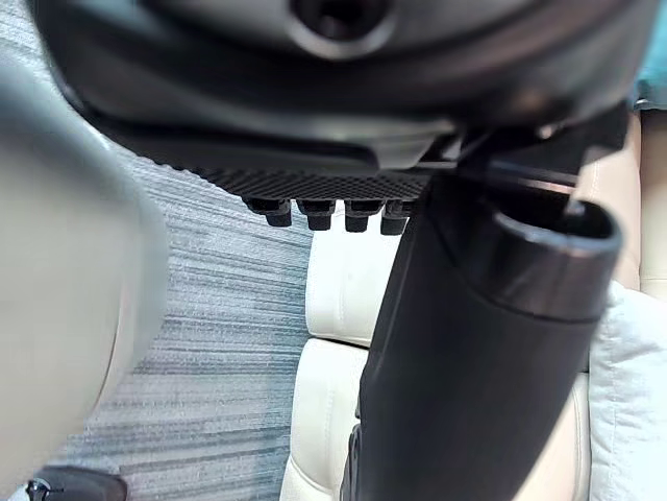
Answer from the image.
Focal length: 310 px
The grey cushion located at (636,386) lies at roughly 41.4 centimetres from the camera.
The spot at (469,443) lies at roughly 5.5 centimetres from the camera.
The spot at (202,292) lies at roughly 56.5 centimetres from the camera.
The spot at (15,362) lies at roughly 14.5 centimetres from the camera.
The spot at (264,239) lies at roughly 62.6 centimetres from the camera.
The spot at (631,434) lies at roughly 41.1 centimetres from the camera.
